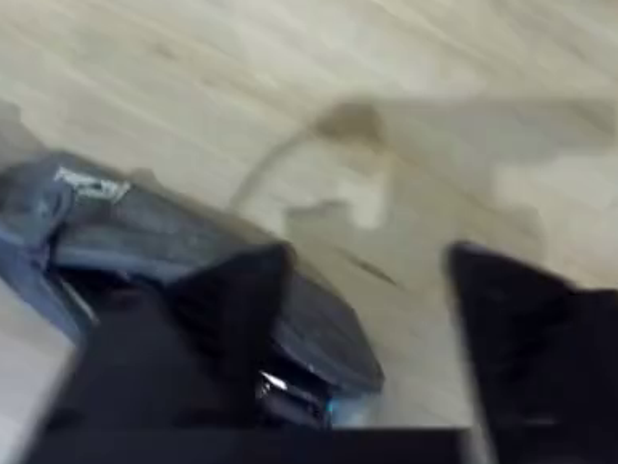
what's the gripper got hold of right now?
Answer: nothing that can be seen, as there's only bare surface between its jaws.
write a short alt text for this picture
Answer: a blurry wrist-camera view of dark gripper jaws over a pale wood-grain surface, with a grey pouch-like item on the left.
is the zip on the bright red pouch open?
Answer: the pouch is grey, not red
What is the distance between the camera and the bag @ <150, 249> (centimetres)? Round it. Just the number.
Answer: 28
